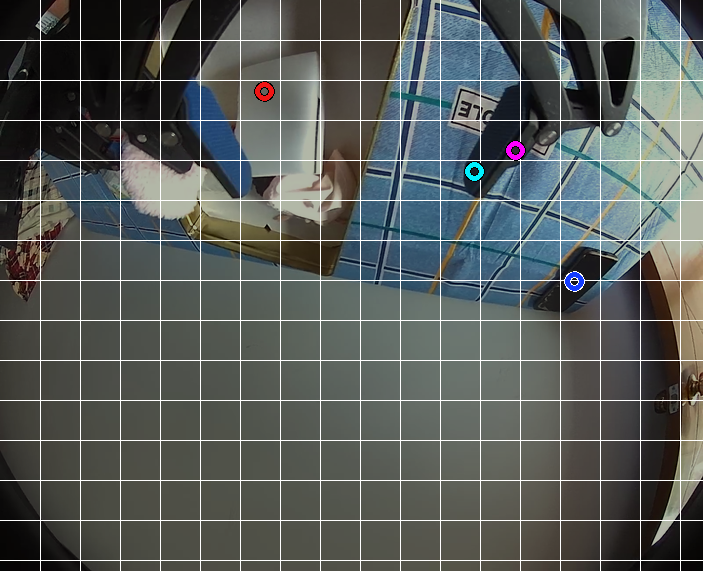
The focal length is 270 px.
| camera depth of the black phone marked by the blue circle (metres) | 0.28 |
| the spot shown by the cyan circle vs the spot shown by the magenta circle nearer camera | spot shown by the magenta circle |
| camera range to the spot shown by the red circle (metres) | 0.13 |
